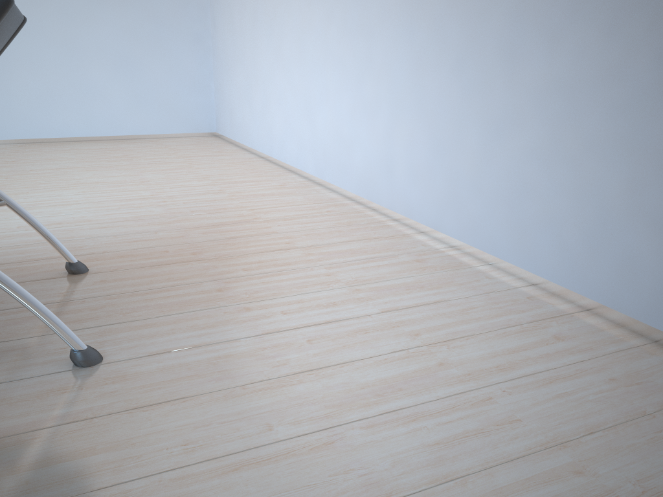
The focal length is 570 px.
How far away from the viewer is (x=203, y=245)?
254cm

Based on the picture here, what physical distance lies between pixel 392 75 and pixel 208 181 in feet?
5.26

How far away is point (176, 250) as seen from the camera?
2469mm

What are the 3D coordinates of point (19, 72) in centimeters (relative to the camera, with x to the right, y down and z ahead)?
(-295, -166, 542)

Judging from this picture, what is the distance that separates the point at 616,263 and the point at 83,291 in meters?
1.78

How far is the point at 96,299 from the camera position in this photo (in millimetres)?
1949

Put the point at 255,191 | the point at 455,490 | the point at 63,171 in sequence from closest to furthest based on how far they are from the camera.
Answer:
the point at 455,490, the point at 255,191, the point at 63,171

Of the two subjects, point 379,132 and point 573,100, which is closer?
point 573,100

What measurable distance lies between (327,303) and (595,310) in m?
0.89

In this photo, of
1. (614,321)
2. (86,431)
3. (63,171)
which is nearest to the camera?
(86,431)

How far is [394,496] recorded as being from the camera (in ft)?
3.55

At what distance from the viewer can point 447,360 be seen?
1582mm

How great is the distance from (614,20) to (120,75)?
203 inches

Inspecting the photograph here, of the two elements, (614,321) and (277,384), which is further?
(614,321)

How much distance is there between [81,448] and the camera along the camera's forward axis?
1201 millimetres

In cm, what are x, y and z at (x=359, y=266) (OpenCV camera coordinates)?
(11, 7, 230)

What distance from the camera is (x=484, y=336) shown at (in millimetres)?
1725

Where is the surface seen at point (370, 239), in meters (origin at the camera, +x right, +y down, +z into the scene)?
(0.18, -0.04, 2.66)

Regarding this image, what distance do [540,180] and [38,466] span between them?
174cm

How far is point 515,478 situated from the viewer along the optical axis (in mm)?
1131

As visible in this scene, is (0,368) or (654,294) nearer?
(0,368)

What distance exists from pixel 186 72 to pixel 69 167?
2149mm

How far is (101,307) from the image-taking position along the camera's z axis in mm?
1890
